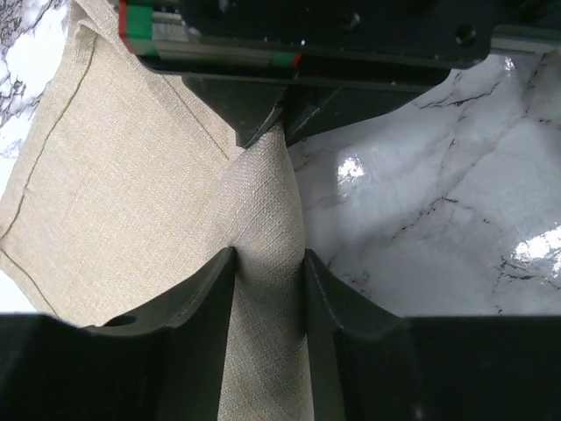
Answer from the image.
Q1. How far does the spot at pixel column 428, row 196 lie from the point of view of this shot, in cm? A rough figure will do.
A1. That's 14 cm.

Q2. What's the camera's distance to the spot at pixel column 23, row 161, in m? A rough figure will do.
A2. The spot at pixel column 23, row 161 sits about 0.23 m away.

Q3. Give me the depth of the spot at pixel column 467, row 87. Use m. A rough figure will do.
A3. 0.13 m from the camera.

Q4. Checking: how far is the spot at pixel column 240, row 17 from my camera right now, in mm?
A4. I'd estimate 49 mm.

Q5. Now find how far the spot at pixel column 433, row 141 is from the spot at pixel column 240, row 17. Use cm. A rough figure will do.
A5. Roughly 11 cm in a straight line.

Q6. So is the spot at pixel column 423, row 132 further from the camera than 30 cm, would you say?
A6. No.

